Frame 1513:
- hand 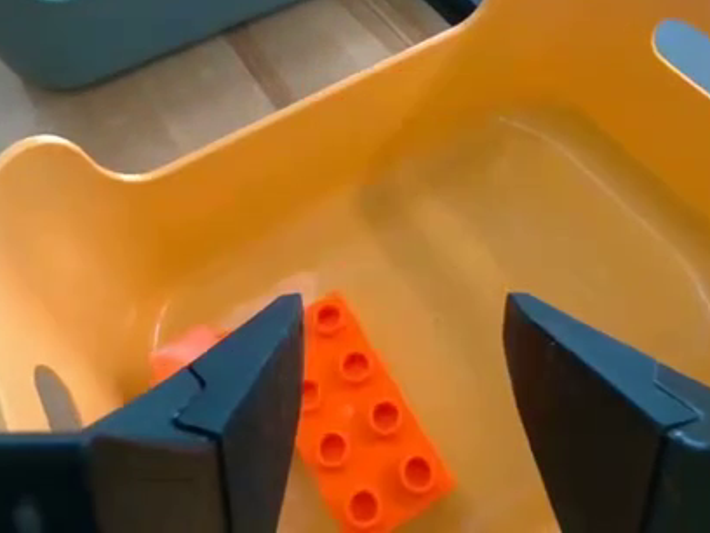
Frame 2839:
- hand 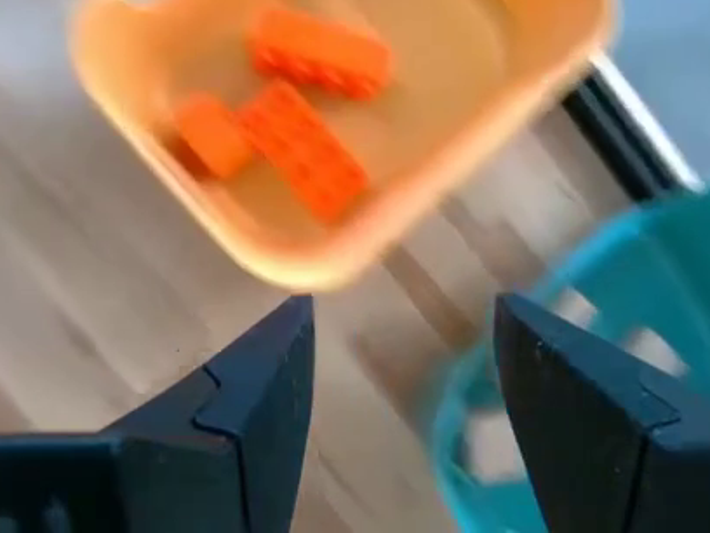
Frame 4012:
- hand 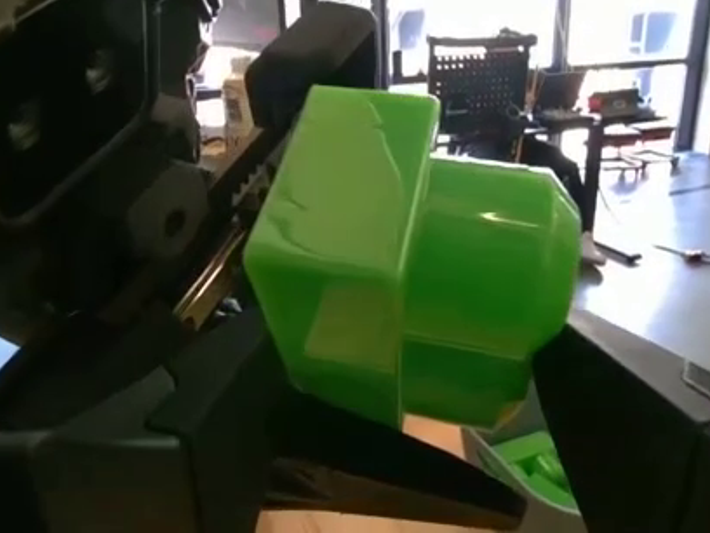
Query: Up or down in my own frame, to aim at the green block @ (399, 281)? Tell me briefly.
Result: Up in the wrist-cam view.
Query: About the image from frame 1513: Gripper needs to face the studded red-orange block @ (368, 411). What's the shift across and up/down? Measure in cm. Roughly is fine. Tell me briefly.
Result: I'd say 1 centimetre left and 5 centimetres down.
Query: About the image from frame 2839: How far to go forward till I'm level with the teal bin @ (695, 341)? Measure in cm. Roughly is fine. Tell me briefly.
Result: Something like 19 centimetres.
